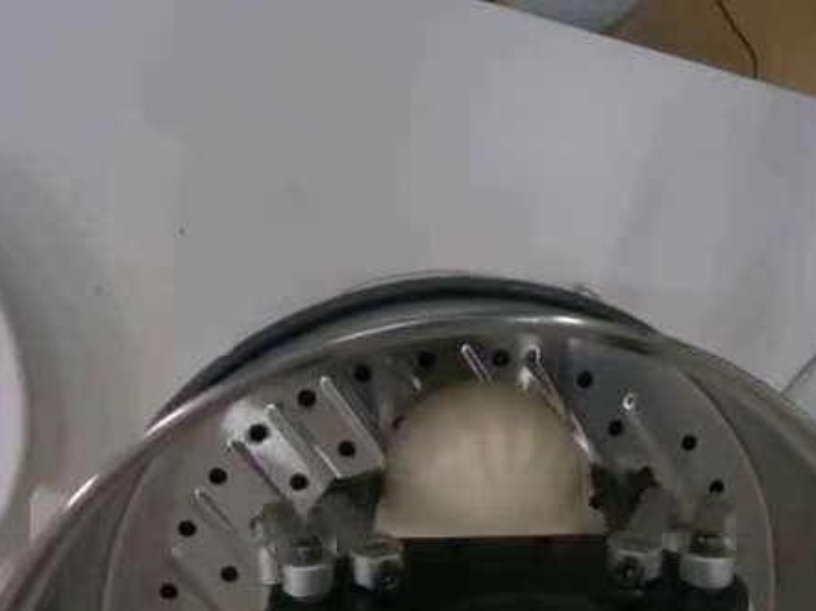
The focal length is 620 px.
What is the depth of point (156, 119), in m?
0.34
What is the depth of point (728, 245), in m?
0.40
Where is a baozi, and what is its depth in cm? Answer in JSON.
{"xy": [485, 445], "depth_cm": 23.5}
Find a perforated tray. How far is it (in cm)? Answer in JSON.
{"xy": [230, 536], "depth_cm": 23.7}
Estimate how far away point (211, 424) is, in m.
0.23
